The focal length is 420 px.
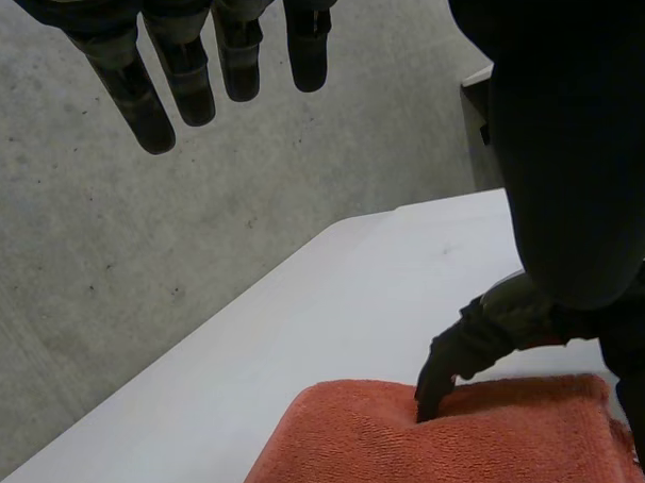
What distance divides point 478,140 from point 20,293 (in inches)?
65.48

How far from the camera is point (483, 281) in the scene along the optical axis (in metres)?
0.485

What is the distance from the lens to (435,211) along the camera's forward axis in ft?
2.554

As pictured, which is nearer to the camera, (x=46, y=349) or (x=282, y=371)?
(x=282, y=371)

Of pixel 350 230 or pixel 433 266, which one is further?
pixel 350 230

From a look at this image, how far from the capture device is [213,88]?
80.2 centimetres

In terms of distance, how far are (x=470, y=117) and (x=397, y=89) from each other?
55.0 cm

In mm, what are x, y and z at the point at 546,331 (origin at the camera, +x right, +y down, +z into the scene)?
(123, 49, 229)

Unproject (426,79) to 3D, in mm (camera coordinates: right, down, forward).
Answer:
(361, -566, 1452)

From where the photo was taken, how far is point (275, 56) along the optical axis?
3.067ft

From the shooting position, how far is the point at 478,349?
0.253m

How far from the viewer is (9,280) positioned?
1.782ft

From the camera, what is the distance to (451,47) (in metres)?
1.634

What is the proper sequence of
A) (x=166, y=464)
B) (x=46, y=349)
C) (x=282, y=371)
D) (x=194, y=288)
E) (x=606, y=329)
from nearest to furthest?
(x=606, y=329) → (x=166, y=464) → (x=282, y=371) → (x=46, y=349) → (x=194, y=288)

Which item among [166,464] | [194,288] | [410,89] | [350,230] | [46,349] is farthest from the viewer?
[410,89]

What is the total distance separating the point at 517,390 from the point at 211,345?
18.18 inches

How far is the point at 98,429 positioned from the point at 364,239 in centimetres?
51.3

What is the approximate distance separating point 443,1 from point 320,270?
140.3cm

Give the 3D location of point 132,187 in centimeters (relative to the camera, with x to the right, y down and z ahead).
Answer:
(-30.8, -8.7, 67.3)

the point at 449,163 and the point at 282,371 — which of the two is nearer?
the point at 282,371

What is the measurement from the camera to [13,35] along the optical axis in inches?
22.53

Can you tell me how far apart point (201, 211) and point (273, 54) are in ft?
1.359

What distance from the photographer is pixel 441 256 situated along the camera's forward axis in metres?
0.588
